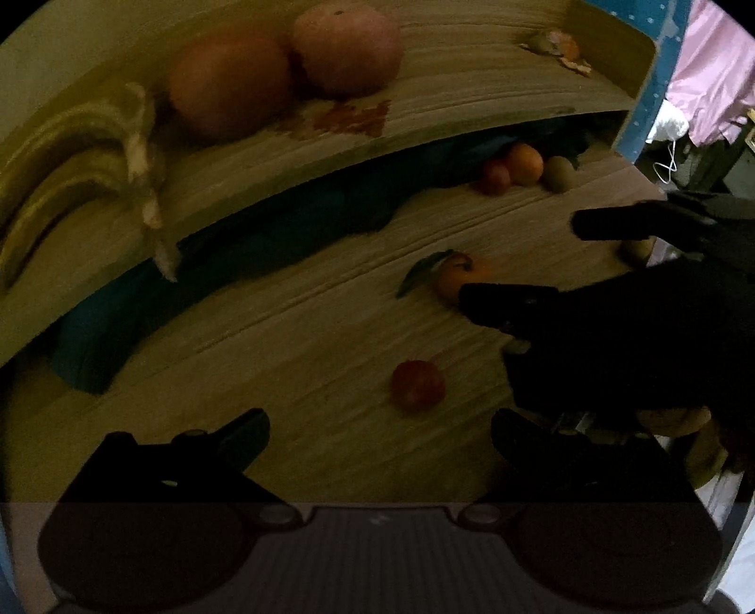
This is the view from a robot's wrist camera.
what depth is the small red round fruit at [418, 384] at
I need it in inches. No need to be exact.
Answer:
~6 in.
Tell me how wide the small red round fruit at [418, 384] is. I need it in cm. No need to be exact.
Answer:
~3 cm.
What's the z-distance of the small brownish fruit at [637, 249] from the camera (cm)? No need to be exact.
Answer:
~20 cm.
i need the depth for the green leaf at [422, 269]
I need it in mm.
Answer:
~201 mm.
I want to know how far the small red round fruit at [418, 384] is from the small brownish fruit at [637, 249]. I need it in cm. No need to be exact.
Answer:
~19 cm.
